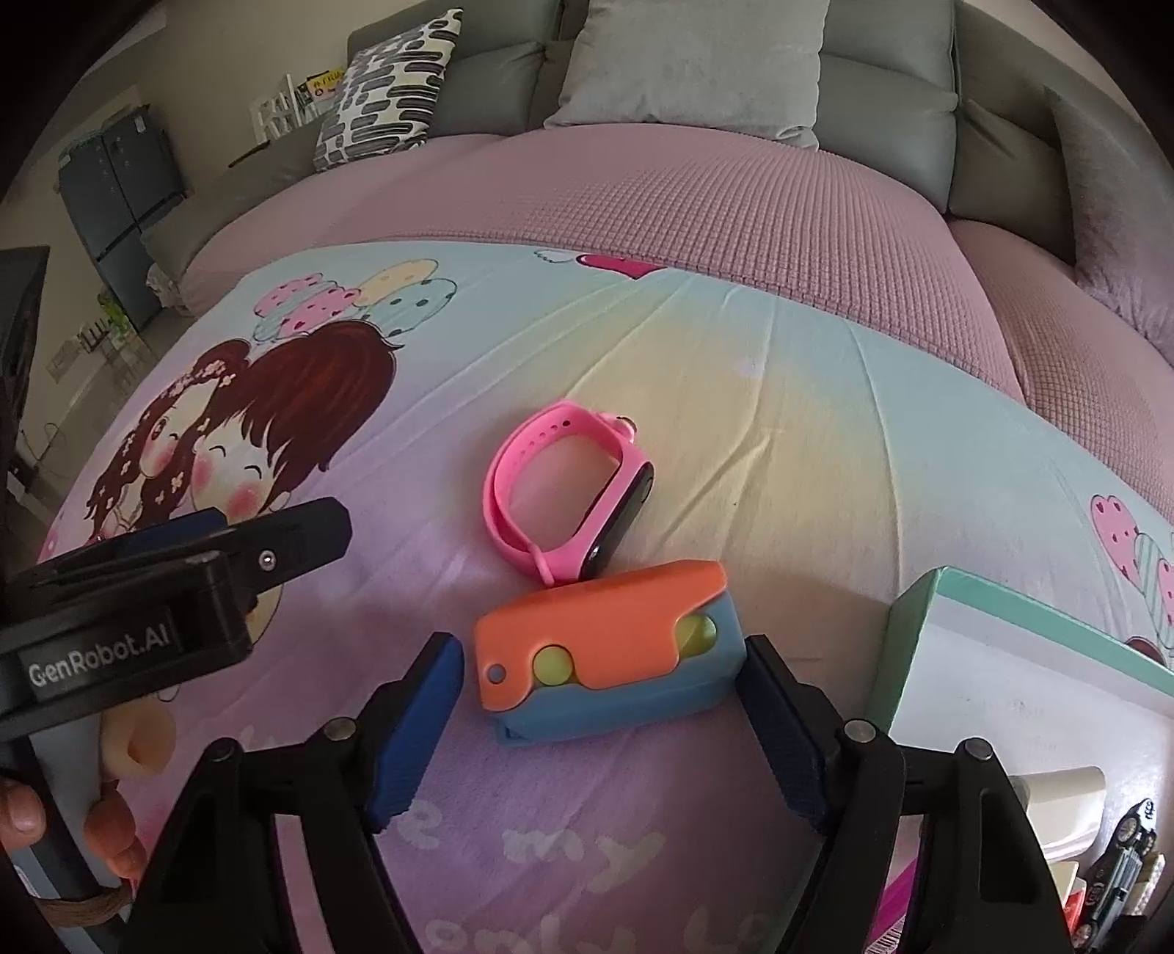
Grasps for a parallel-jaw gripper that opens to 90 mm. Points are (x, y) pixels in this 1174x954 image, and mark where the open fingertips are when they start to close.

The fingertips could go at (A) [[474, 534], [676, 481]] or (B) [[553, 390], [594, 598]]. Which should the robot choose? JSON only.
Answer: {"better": "A", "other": "finger_hits_object"}

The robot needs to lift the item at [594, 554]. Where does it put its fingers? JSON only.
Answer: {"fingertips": [[456, 622], [740, 566]]}

